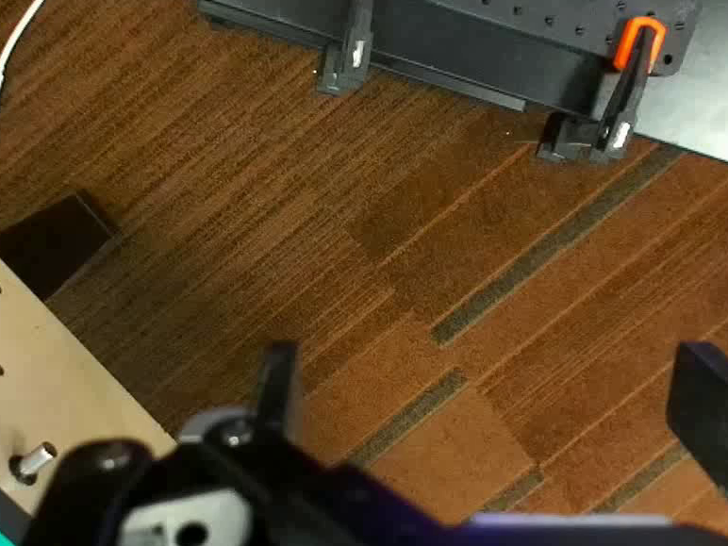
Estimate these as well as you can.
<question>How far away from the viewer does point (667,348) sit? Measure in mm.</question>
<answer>1482</answer>
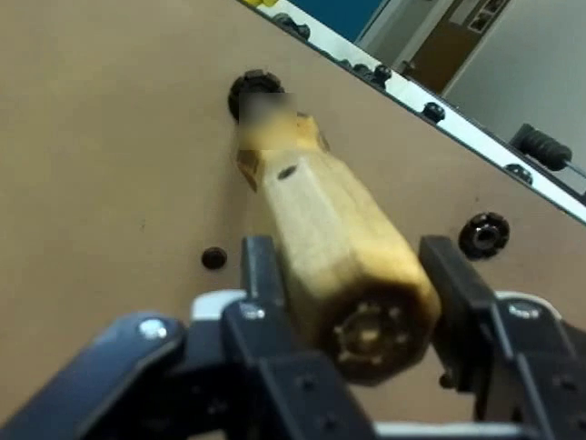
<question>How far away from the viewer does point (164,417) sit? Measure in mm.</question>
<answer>116</answer>
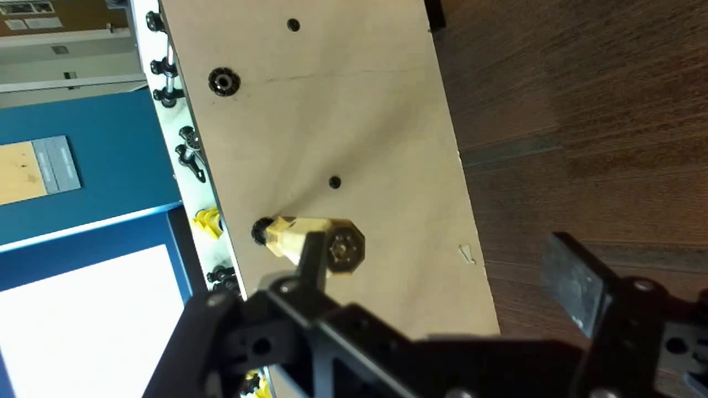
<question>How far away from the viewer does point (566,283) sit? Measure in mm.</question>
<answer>141</answer>
